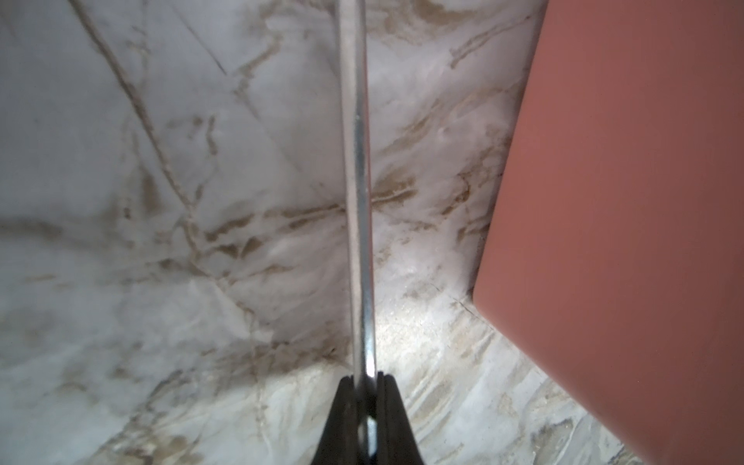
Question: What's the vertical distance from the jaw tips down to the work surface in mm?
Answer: 17 millimeters

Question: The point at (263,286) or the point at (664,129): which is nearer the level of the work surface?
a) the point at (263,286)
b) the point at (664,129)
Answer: a) the point at (263,286)

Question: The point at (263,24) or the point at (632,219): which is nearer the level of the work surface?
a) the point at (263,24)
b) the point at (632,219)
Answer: a) the point at (263,24)

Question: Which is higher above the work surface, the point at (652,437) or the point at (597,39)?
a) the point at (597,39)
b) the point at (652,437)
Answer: b) the point at (652,437)

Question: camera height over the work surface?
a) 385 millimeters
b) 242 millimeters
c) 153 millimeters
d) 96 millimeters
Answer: d) 96 millimeters

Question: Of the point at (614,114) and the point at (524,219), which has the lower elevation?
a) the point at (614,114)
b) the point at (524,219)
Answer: b) the point at (524,219)

